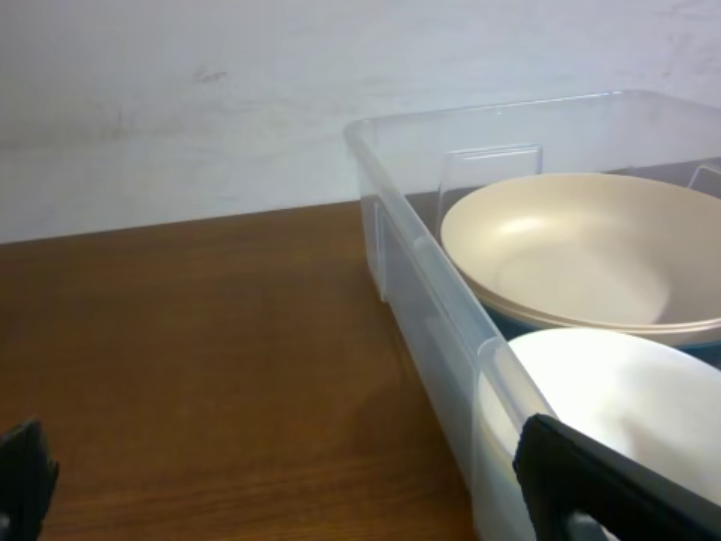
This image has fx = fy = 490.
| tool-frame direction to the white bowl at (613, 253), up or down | down |
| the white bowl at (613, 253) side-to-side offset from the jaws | right 10 inches |
